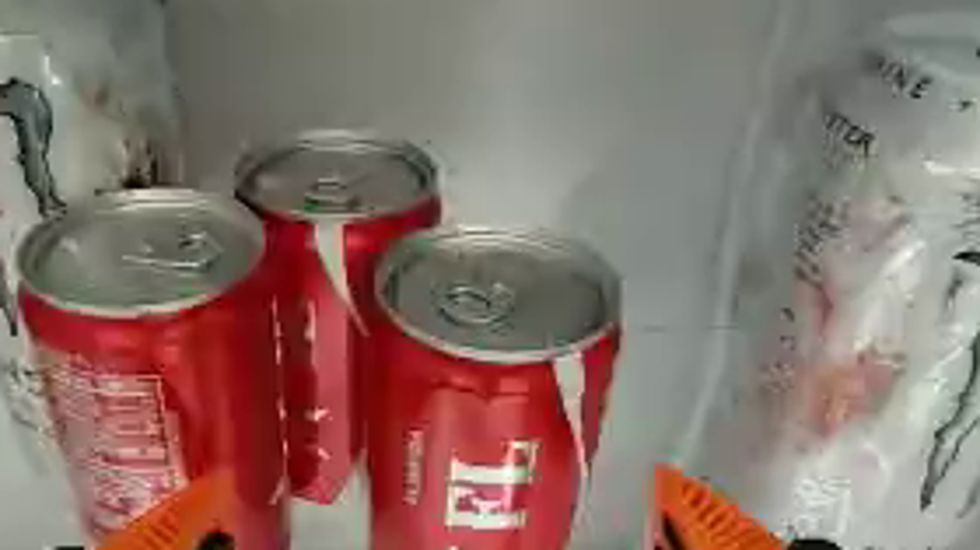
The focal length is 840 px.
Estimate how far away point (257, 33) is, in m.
0.294
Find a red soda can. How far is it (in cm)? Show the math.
Location: (148, 317)
Endpoints: (47, 407), (278, 388)
Apparent size = √((278 - 47)² + (407 - 388)²) = 232 px
Real size ≈ 5.1 cm
Depth = focal length · real size / apparent size = 840 · 5.1 / 232 = 18.5 cm
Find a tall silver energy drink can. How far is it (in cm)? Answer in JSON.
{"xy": [26, 26], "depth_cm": 18.5}
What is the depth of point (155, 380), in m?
0.180
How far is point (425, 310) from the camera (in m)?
0.177
